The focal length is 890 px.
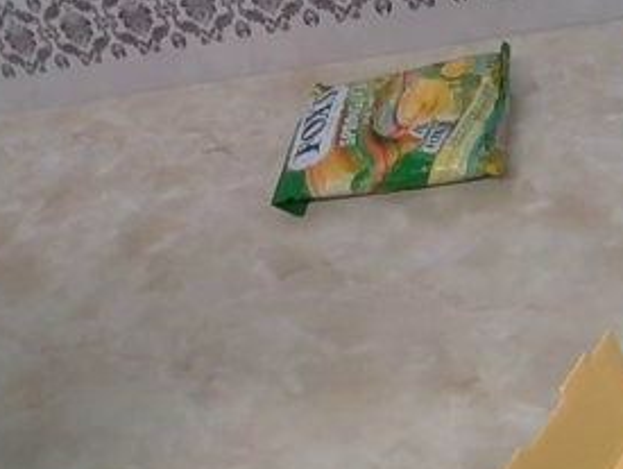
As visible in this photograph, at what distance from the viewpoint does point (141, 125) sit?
2.399 ft

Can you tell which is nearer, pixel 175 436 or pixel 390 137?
pixel 175 436

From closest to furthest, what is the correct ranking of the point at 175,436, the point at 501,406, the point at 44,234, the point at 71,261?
the point at 501,406, the point at 175,436, the point at 71,261, the point at 44,234

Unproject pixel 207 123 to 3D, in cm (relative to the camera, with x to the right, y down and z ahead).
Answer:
(-8.2, -8.8, 69.9)

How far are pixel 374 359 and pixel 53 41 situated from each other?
1.572 ft

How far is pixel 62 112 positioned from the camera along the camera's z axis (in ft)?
2.63

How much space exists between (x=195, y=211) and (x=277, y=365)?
174 mm

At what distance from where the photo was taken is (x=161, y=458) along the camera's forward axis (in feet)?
1.41

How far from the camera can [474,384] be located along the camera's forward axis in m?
0.41

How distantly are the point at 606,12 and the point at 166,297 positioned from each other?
14.62 inches

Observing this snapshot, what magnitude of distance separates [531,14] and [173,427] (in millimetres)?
399

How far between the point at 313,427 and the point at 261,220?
0.18 metres

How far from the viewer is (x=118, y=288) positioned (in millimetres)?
556

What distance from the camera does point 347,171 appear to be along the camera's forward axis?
54.1 cm

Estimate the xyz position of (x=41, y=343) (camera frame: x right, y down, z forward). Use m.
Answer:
(-0.159, 0.064, 0.535)

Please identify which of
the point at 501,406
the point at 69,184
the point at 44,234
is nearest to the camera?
the point at 501,406

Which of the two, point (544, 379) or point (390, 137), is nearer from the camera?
point (544, 379)

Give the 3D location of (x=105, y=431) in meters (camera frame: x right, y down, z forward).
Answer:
(-0.104, 0.099, 0.458)

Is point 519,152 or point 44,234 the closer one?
point 519,152

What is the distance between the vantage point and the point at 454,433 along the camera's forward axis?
0.39 meters

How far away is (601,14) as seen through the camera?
63.3 centimetres

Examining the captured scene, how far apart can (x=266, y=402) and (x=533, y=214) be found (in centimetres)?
17.8

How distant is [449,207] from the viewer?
0.52 m
